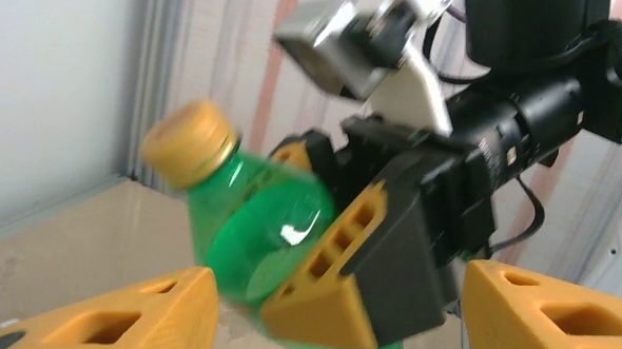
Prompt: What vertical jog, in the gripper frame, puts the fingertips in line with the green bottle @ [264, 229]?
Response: down by 26 millimeters

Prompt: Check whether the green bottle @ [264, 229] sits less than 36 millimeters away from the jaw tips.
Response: no

